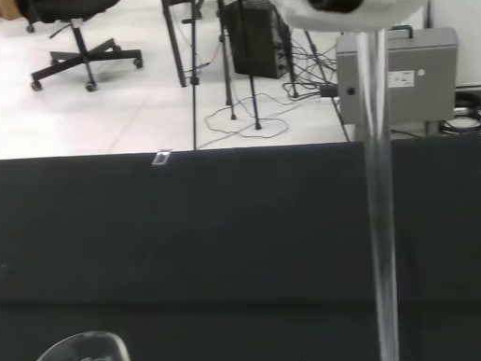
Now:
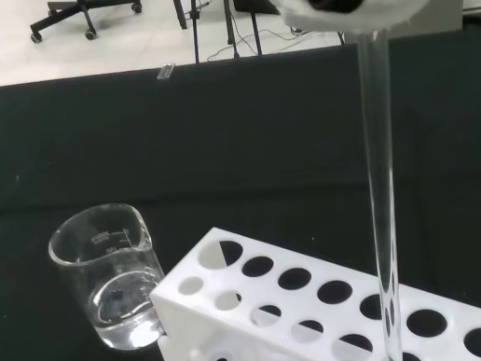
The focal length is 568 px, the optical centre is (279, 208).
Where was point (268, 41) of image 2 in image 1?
[265, 105]
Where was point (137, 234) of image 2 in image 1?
out of view
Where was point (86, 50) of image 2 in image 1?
[85, 102]
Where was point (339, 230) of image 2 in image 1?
[329, 356]
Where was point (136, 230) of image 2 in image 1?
out of view
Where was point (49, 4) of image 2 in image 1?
[52, 53]
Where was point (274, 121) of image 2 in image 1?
[268, 222]
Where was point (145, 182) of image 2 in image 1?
[133, 282]
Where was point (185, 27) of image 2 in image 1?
[184, 85]
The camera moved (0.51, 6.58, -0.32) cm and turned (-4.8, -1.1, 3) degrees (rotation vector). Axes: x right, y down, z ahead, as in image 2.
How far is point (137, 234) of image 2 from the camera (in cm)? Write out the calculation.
Same point in image 1: out of view, so can't triangulate
Depth: about 44.0 cm
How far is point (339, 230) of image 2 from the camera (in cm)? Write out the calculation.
Same point in image 1: (329, 356)
Lens distortion: small
Corrected for the turn = (329, 356) rotated by (4.8, 1.1, -3) degrees = (345, 303)
Shift in y = 303 - 230 = 73 px
Pixels from centre = 303 - 208 = 95 px
Depth = (focal length * move down - pixels from centre * move ahead) / shift = (568 * 6.58 - 95 * (-0.32)) / 73 = (3737.44 - (-30.4)) / 73 = 3767.84 / 73 = 51.6 cm
